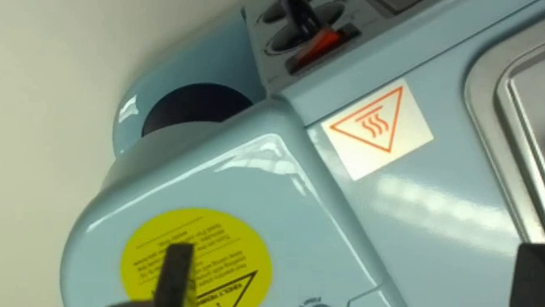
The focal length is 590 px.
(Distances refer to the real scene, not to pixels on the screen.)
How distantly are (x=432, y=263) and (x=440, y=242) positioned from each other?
11 mm

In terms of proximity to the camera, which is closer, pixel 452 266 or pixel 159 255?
pixel 159 255

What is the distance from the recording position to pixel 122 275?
0.248 metres

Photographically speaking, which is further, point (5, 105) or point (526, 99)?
point (5, 105)

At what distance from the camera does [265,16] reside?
32.8 cm

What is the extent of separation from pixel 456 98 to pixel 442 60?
0.056 feet

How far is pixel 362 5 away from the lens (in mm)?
259

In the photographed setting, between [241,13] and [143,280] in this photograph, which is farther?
[241,13]

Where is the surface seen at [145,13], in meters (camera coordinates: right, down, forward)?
(-0.086, -0.094, 0.400)

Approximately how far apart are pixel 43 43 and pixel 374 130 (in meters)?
0.268

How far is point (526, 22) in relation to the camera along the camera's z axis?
8.76 inches

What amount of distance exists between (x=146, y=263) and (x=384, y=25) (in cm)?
13.5

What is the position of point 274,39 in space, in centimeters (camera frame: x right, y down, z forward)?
(0.0, -5.4, 28.6)

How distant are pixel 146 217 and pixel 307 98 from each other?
8.0 cm

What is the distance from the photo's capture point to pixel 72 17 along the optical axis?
1.301ft

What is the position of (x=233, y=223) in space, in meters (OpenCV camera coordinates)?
(-0.016, 0.029, 0.240)

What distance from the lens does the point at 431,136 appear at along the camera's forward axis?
238mm

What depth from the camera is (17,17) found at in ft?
1.290

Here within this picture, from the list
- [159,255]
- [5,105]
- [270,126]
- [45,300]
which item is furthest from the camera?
[45,300]

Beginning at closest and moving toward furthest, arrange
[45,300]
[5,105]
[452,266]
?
[452,266] < [5,105] < [45,300]

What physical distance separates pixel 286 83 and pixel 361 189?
0.054m

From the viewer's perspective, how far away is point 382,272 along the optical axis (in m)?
0.262

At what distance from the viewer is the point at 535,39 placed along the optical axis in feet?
0.734
